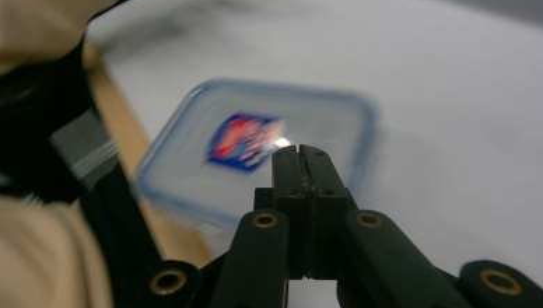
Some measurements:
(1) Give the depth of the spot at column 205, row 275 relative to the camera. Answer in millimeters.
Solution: Approximately 61 mm.
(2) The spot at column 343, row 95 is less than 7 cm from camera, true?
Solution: No.
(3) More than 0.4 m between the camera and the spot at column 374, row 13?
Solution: No.
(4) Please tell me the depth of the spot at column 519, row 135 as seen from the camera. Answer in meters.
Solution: Close to 0.180 m.
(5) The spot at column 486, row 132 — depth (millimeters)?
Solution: I'd say 186 mm.
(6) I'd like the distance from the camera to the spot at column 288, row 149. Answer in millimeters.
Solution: I'd estimate 113 mm.
